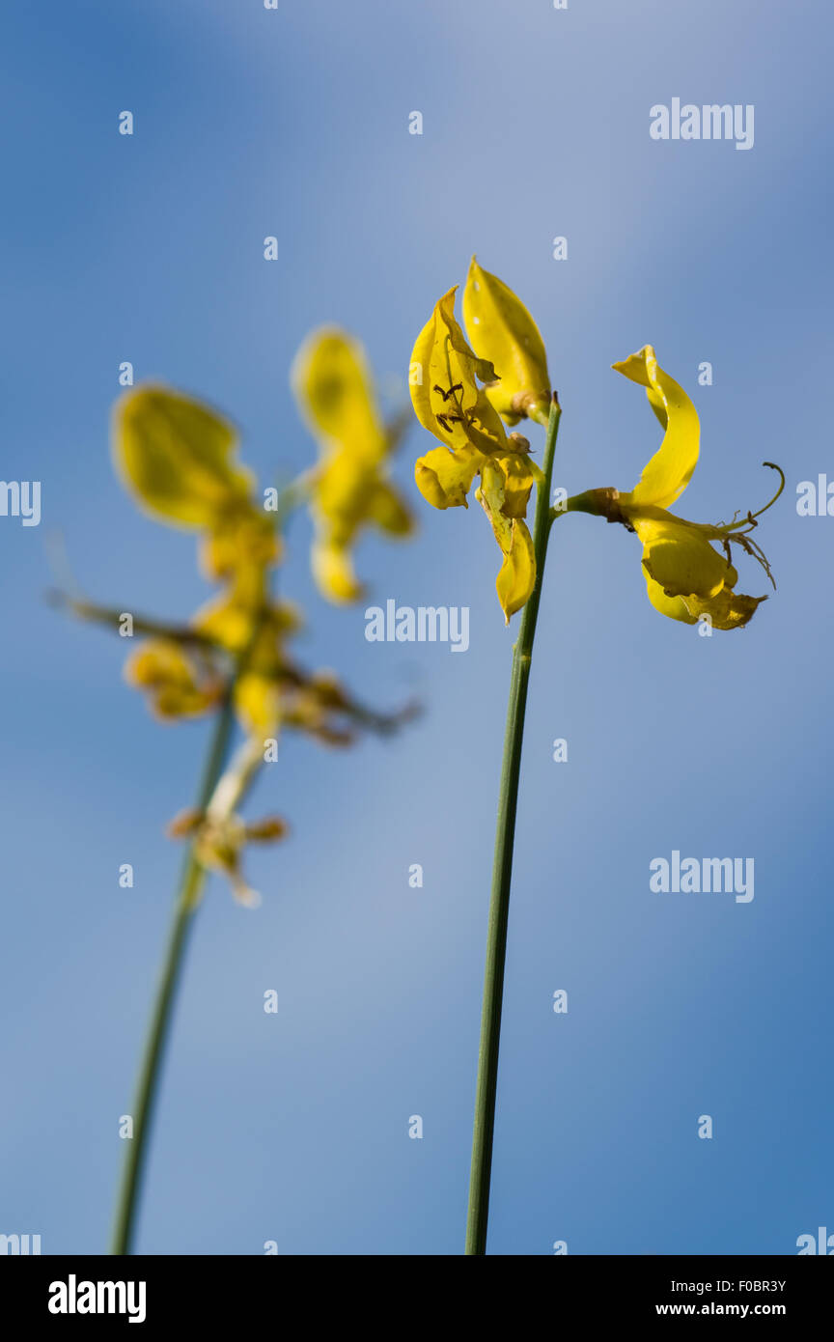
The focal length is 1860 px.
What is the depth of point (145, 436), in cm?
12.3
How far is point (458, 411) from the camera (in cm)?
20.7
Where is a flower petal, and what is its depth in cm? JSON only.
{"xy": [454, 385], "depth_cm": 20.8}
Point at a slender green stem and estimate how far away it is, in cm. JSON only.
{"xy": [506, 871], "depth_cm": 19.0}
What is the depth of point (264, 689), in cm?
11.8
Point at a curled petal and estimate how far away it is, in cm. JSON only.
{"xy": [507, 345], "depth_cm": 22.0}
